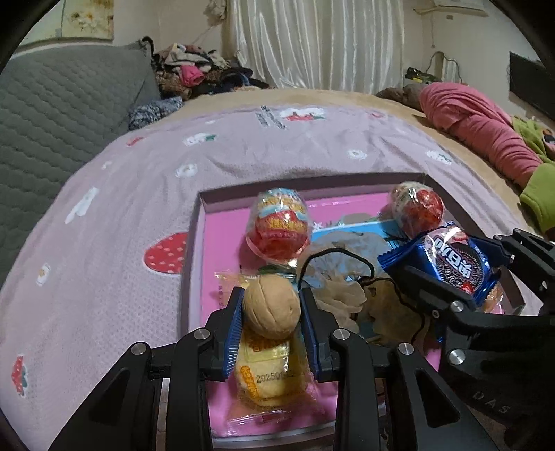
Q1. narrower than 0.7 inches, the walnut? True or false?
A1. False.

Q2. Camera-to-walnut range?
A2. Approx. 3.9 inches.

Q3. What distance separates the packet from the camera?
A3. Approx. 3.8 inches.

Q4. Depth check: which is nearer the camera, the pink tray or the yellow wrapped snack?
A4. The yellow wrapped snack.

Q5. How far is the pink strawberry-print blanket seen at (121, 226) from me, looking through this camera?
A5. Approx. 8.7 inches.

